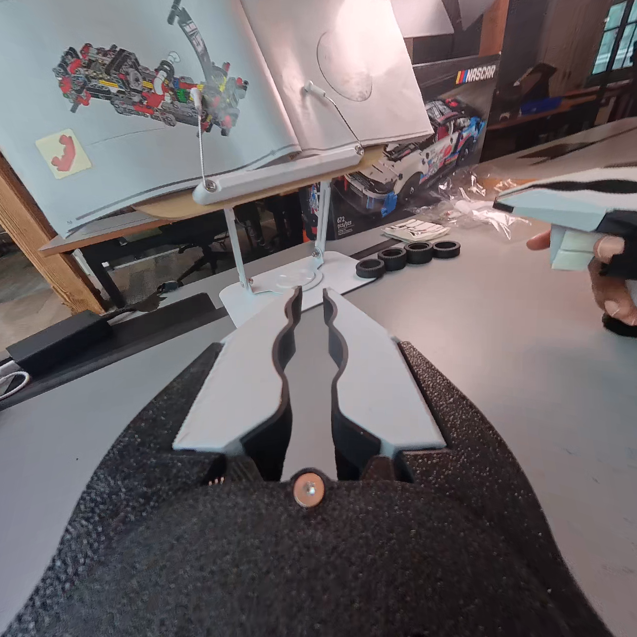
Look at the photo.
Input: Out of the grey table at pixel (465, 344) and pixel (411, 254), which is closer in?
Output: The grey table at pixel (465, 344) is in front.
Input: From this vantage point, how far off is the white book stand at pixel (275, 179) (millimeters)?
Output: Estimated at 287 mm.
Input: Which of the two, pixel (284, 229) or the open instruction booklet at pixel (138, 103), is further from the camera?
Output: Looks like pixel (284, 229).
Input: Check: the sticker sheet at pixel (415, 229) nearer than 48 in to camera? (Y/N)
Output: Y
